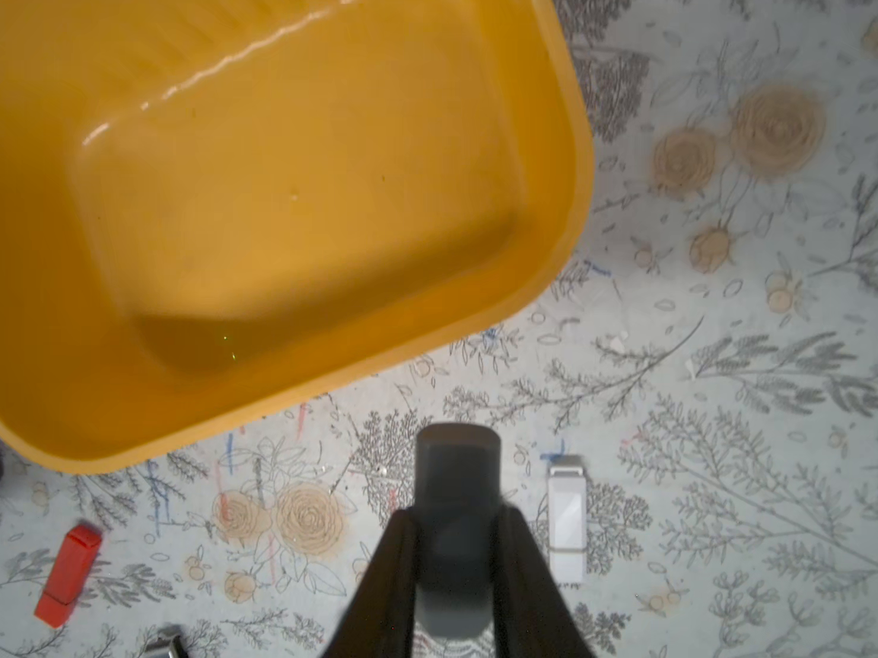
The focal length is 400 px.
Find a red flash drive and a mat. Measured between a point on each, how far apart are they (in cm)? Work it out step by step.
Red flash drive: at (67, 567), depth ≈ 22.3 cm
Mat: at (756, 440), depth ≈ 19.0 cm
Offset across the image ≈ 36.9 cm
Depth offset = 22.3 − 19.0 = 3.3 cm
Straight-line distance = √(offset across the image² + depth offset²) = √(36.9² + 3.3²) = 37.0 cm
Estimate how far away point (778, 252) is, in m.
0.182
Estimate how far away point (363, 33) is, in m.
0.186
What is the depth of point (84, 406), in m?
0.180
